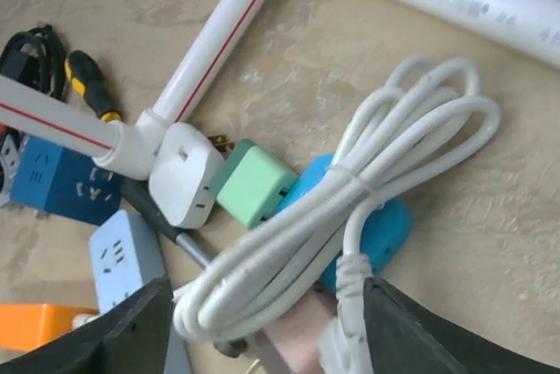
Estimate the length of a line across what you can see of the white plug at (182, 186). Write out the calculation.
Actual span ≈ 6.2 cm
Edge pixels: (170, 223), (201, 133)
Span in pixels = √((201 - 170)² + (223 - 133)²) = 95 px
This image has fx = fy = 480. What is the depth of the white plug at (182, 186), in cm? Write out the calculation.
Distance from the camera = focal length × actual span / span in pixels = 480 × 6.2 / 95 = 31.3 cm
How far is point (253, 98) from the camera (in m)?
0.328
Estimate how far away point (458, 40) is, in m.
0.251
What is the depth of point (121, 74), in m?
0.433
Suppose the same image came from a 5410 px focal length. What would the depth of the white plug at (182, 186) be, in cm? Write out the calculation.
Distance from the camera = focal length × actual span / span in pixels = 5410 × 6.2 / 95 = 353.1 cm
